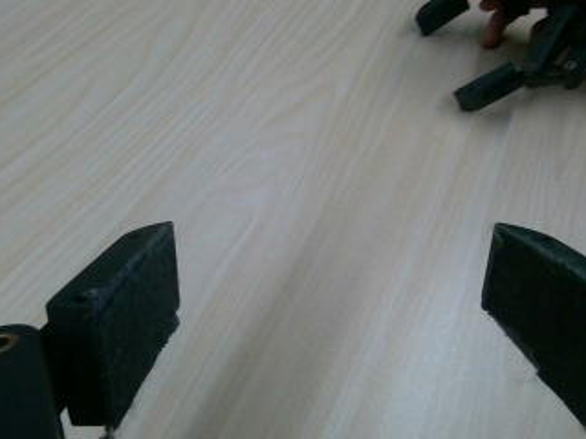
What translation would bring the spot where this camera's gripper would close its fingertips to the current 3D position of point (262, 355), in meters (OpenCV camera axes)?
(-0.026, 0.059, 0.078)

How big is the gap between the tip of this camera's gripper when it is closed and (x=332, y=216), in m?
0.122

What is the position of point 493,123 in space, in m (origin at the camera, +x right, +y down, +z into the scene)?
(0.148, -0.071, 0.290)

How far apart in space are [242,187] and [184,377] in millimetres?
108

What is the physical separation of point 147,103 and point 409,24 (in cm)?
23.0

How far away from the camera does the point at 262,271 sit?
0.212m

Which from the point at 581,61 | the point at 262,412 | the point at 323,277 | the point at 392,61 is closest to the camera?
the point at 262,412

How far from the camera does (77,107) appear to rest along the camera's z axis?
25.1 centimetres

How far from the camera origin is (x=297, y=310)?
0.204 metres

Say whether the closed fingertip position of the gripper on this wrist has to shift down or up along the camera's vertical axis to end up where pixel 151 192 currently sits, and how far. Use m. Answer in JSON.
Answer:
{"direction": "up", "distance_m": 0.022}

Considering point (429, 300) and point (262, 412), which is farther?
point (429, 300)

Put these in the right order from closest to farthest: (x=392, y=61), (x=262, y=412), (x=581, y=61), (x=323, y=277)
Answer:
1. (x=262, y=412)
2. (x=323, y=277)
3. (x=581, y=61)
4. (x=392, y=61)

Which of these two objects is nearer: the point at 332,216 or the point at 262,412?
the point at 262,412

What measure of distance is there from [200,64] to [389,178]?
0.156 meters

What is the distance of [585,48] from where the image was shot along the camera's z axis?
0.243 meters

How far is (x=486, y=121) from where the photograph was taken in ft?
0.952

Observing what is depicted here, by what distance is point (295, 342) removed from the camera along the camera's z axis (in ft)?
0.641

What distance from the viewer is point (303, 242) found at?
0.732 feet

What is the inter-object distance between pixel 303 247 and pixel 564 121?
237 mm

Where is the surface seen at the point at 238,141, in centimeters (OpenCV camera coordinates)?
(-3.4, -5.0, 25.3)

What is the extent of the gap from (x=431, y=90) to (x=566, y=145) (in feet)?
0.348

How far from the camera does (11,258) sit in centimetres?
19.8

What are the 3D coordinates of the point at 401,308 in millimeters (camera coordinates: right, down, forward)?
(58, 47, 211)

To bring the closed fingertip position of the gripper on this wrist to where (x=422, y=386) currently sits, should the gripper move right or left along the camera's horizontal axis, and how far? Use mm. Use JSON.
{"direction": "right", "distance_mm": 52}

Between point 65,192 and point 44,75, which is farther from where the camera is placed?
point 44,75

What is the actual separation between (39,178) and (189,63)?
0.127 metres

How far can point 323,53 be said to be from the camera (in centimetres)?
30.6
